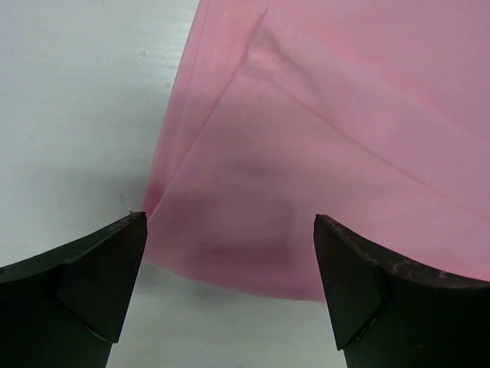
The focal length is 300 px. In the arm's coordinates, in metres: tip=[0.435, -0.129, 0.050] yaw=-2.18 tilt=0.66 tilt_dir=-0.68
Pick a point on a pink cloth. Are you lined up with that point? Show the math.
Pink cloth: at (344, 110)
Where the gripper would land if it went straight down: (227, 203)
Gap right in the picture ≈ 0.066 m
Gap up in the picture ≈ 0.054 m
Picture right, in the arm's axes = (cos(yaw), sin(yaw)) = (cos(-2.18), sin(-2.18)) = (-0.572, -0.820)
Picture up, in the arm's axes = (-sin(yaw), cos(yaw)) = (0.820, -0.572)
Move = gap right × picture right + gap up × picture up = 0.066 × (-0.572, -0.820) + 0.054 × (0.820, -0.572) = (0.007, -0.085) m
Target = tip + move = (0.435, -0.129) + (0.007, -0.085) = (0.442, -0.214) m
Distance to move = √(0.007² + (-0.085)²) = 0.085 m
Lined up (within 0.02 m)? 0.085 ≥ 0.02, so no
